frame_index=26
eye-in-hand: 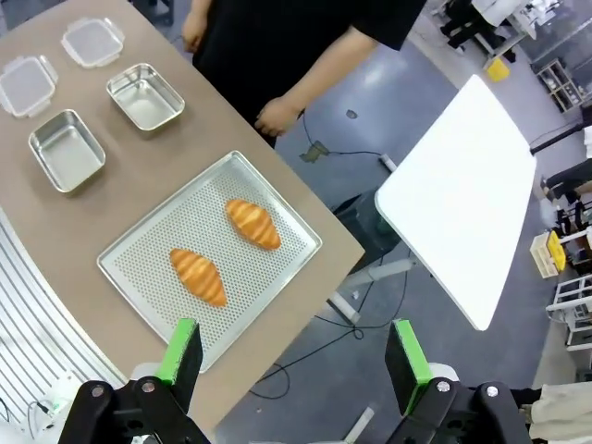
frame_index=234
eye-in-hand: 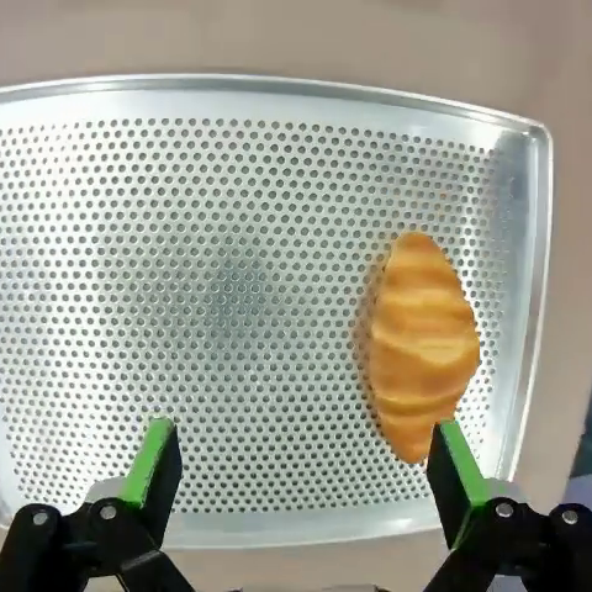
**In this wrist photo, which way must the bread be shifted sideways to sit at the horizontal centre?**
Left

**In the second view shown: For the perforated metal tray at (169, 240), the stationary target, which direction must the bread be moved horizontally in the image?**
Left

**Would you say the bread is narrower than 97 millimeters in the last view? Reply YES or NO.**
YES

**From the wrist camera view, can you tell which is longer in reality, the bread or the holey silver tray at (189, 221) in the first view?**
The holey silver tray

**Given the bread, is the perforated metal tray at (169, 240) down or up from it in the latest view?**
Up

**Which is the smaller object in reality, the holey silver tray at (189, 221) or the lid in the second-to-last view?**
The lid

